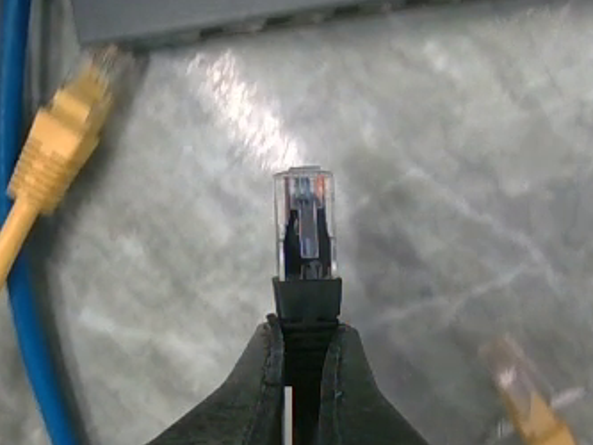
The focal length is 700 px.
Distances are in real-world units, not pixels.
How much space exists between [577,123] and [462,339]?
2.25 inches

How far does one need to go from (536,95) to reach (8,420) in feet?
0.564

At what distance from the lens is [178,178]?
0.180 meters

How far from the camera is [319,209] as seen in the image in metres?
0.140

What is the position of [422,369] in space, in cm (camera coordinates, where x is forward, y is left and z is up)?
(17.3, -3.2, -3.7)

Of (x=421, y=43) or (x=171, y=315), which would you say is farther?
(x=171, y=315)

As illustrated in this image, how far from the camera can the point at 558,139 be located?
6.10 inches

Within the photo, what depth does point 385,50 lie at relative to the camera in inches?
6.35

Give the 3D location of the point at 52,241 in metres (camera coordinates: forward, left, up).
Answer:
(0.192, 0.066, -0.005)

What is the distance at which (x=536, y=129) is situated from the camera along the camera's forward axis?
15.6 cm

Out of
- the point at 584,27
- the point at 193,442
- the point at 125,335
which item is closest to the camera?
the point at 193,442

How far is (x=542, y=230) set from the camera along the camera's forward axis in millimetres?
159

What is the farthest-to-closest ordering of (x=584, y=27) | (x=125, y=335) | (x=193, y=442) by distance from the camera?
(x=125, y=335)
(x=584, y=27)
(x=193, y=442)

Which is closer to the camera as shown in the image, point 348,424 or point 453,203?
point 348,424

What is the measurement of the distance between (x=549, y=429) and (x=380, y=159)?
0.072 meters

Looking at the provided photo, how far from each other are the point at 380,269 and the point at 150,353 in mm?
68

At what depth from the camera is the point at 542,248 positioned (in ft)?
0.525

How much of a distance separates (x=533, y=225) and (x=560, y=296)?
0.018 m

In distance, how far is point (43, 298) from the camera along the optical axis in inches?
7.73

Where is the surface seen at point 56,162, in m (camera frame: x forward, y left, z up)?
(0.170, 0.057, 0.014)

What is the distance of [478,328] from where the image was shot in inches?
6.58

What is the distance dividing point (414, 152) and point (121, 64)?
0.076 m
